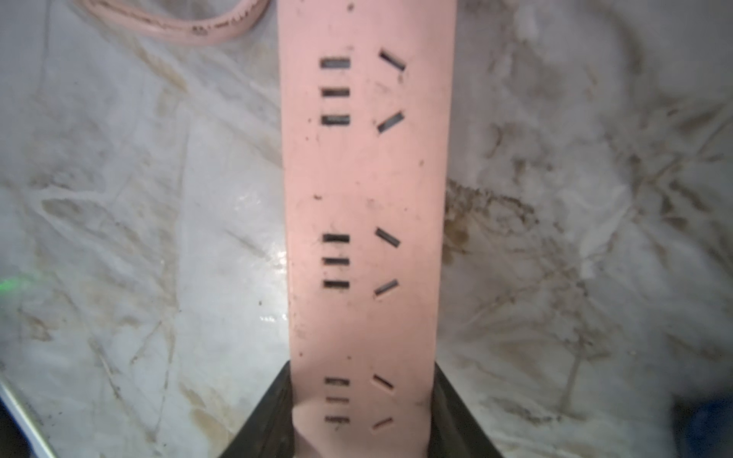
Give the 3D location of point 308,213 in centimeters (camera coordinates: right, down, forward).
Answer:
(-1.3, -0.3, 6.6)

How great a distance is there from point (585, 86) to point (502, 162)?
0.117 ft

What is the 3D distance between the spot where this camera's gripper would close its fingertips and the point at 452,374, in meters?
0.042

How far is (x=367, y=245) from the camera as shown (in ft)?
0.216

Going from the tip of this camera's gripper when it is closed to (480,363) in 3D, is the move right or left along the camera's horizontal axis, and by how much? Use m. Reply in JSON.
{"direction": "right", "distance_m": 0.050}

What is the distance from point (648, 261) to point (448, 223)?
74 millimetres

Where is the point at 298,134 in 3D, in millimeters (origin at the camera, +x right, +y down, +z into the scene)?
(-15, -21, 64)

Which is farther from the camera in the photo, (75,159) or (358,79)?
(75,159)

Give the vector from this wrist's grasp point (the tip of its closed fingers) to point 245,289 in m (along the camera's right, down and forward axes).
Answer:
(-0.053, -0.024, 0.022)

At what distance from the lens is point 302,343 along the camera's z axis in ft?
0.233

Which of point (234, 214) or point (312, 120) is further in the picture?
point (234, 214)

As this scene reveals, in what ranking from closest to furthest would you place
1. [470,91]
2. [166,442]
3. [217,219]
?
1. [470,91]
2. [217,219]
3. [166,442]

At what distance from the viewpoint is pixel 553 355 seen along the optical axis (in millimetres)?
104

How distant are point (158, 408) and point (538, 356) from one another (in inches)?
7.23

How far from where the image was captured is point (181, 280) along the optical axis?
0.397ft

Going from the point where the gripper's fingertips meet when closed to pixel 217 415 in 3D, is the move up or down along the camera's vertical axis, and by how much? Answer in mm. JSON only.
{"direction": "down", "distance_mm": 37}

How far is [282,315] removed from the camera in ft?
0.383

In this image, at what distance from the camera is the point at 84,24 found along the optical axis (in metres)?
0.111

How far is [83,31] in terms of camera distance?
0.365 ft

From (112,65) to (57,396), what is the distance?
165 mm

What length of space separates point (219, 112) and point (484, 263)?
0.124m

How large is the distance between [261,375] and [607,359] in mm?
147

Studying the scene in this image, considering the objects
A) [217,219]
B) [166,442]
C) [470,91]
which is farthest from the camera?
[166,442]

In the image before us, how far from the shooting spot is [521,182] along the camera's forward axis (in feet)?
0.316

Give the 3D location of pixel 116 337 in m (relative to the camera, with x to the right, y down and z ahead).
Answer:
(-0.124, 0.052, 0.130)

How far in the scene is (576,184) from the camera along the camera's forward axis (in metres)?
0.094
